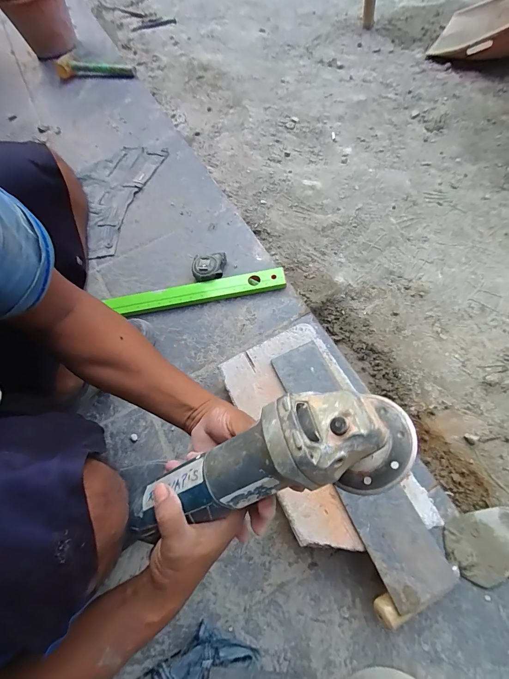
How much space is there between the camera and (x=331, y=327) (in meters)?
0.803

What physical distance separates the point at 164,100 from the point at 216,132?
397mm

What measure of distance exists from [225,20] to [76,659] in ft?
8.764

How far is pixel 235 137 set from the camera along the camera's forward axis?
3.807 ft

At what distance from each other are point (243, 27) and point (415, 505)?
245.6cm

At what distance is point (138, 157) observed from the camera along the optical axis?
3.384 ft

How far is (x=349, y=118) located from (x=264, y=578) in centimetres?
145.1

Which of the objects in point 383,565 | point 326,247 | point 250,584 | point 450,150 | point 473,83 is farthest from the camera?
point 473,83

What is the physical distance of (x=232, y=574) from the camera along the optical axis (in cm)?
52.7

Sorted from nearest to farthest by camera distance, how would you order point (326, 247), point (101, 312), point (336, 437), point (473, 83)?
point (336, 437), point (101, 312), point (326, 247), point (473, 83)

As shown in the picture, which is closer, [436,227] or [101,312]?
[101,312]

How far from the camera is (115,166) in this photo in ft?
3.356

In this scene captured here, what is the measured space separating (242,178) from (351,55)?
110.5 centimetres

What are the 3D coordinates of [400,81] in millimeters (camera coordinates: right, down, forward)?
(606, -1075, 1325)

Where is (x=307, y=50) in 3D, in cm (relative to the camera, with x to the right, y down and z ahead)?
(26.1, -141.7, 155.9)

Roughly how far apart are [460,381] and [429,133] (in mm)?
946

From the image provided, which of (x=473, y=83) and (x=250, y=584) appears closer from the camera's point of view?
(x=250, y=584)

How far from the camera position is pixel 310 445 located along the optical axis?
245 millimetres

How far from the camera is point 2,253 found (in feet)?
0.890

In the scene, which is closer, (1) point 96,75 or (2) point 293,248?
(2) point 293,248

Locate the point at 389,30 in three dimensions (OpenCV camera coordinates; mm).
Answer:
(671, -1539, 1587)

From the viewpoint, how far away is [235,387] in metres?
0.582

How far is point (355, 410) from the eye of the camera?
26.2cm
